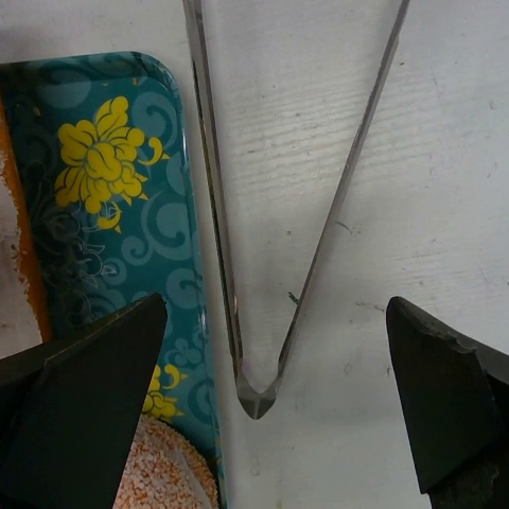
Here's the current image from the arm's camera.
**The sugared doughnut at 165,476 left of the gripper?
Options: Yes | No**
Yes

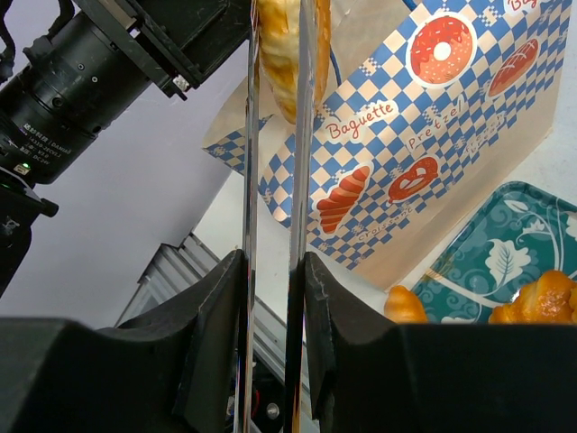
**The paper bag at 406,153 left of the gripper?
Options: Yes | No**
No

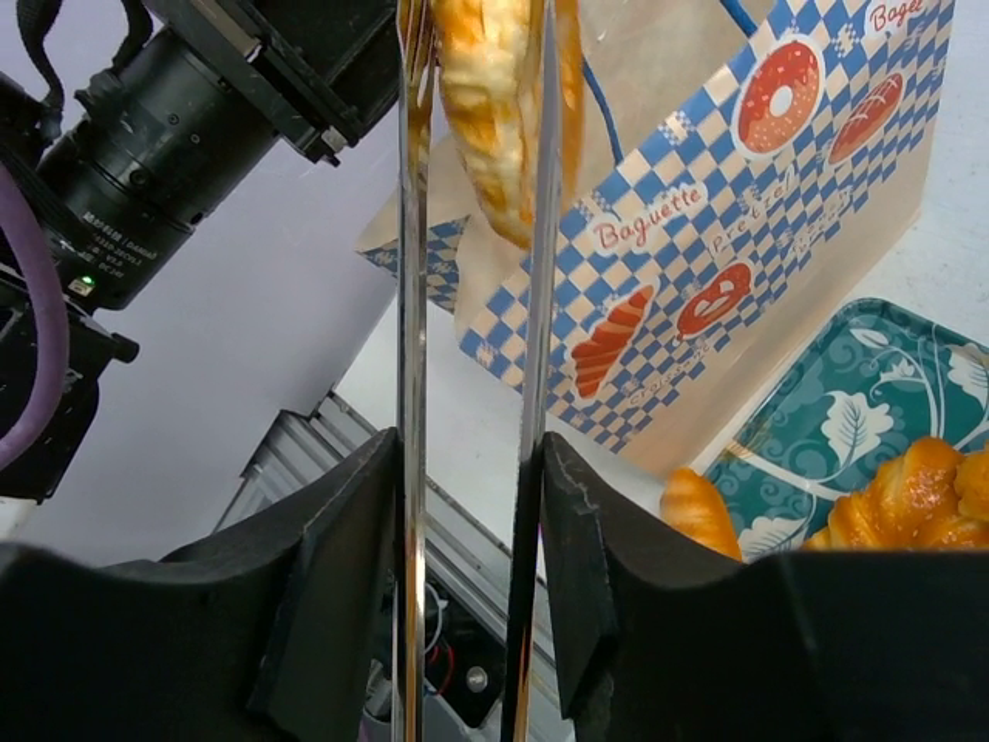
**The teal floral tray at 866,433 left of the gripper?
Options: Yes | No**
No

